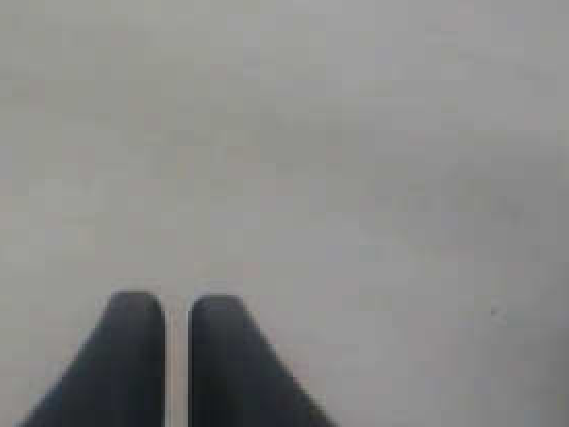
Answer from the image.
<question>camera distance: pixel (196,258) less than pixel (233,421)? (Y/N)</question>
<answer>N</answer>
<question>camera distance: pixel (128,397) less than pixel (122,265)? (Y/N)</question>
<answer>Y</answer>
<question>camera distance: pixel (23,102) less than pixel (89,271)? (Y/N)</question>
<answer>N</answer>
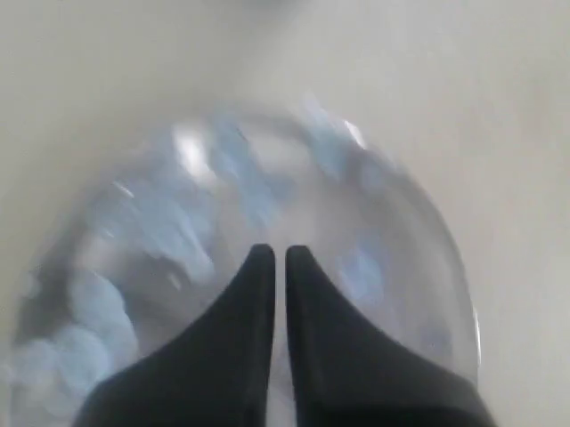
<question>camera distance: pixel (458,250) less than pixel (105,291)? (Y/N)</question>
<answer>N</answer>
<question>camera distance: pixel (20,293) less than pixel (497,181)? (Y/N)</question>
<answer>Y</answer>
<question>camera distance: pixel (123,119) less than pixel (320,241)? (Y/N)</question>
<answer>Y</answer>
